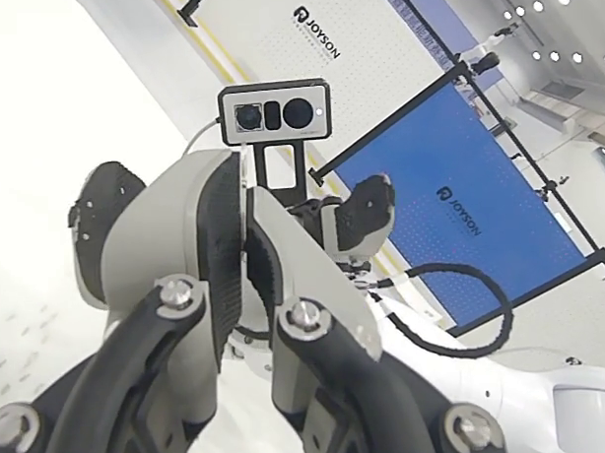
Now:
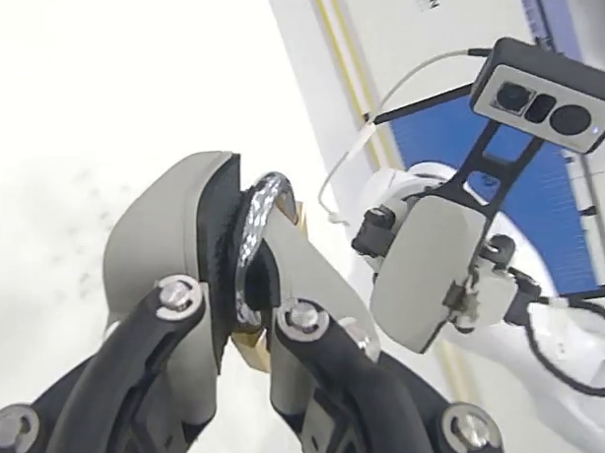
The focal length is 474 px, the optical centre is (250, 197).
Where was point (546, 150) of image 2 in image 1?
[487, 149]
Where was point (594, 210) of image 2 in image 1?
[550, 189]
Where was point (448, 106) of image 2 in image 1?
[383, 140]
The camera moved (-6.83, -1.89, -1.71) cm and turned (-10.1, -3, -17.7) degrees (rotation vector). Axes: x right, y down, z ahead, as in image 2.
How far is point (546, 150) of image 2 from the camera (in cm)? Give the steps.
Match in image 1: (487, 149)
Lens distortion: small
Corrected for the turn = (487, 149) rotated by (10.1, 3, 17.7) degrees = (541, 144)
Shift in y = 144 − 150 = -6 px, too small to triangulate
Depth by eye ≈ 275.0 cm
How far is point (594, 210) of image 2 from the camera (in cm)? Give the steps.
Match in image 1: (550, 189)
Lens distortion: too large to triangulate
Depth by eye ≈ 276.1 cm
